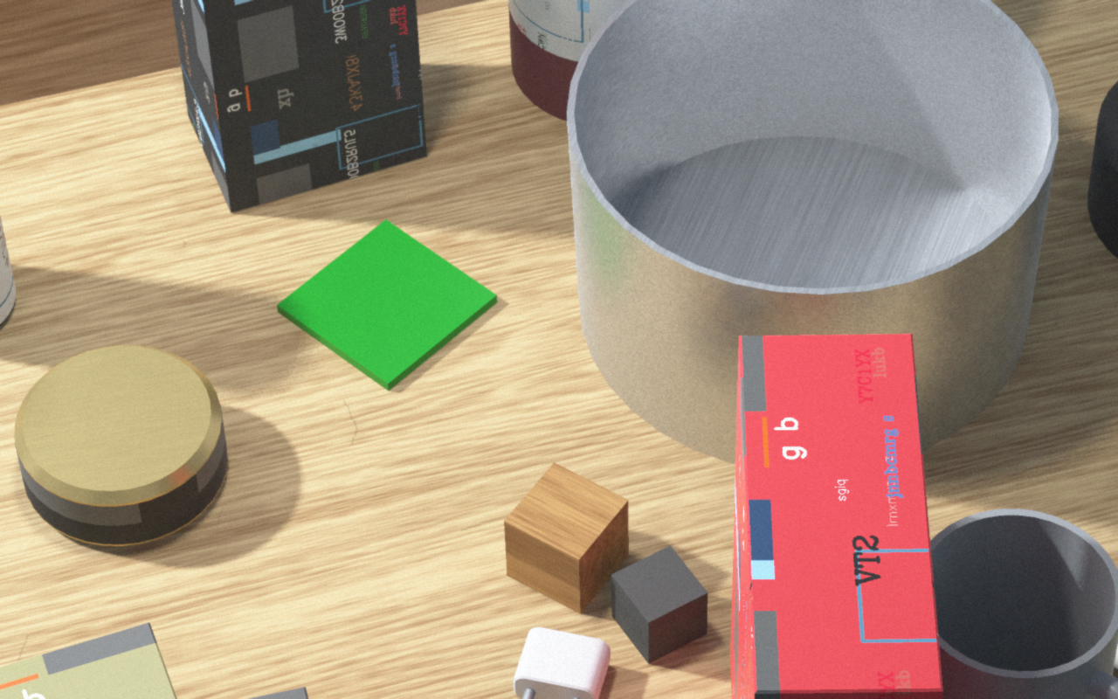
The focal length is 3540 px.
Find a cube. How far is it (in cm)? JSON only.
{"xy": [567, 537], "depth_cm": 140.1}
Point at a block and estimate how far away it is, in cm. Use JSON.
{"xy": [659, 604], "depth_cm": 138.9}
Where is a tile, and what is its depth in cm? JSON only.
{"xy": [387, 304], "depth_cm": 152.5}
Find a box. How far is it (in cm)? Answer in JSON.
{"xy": [831, 522], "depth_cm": 119.7}
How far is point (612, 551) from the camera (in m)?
1.422
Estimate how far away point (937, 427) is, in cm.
146.6
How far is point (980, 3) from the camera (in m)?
1.483
